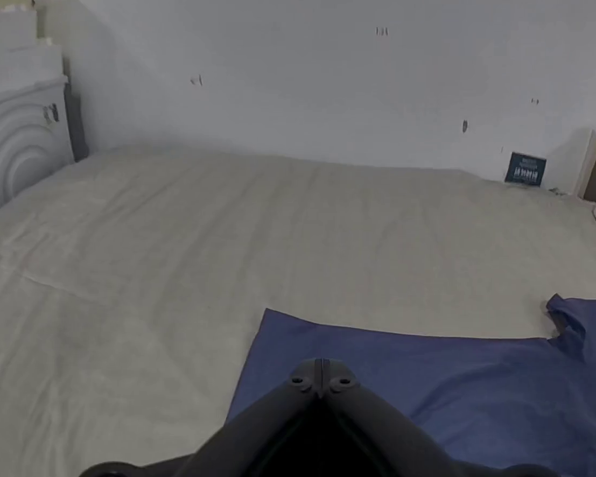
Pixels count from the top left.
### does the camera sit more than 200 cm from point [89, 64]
no

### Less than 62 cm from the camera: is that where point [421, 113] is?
no

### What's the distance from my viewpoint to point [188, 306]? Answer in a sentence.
The z-distance from the camera to point [188, 306] is 41.2 cm.

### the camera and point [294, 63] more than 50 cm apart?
yes

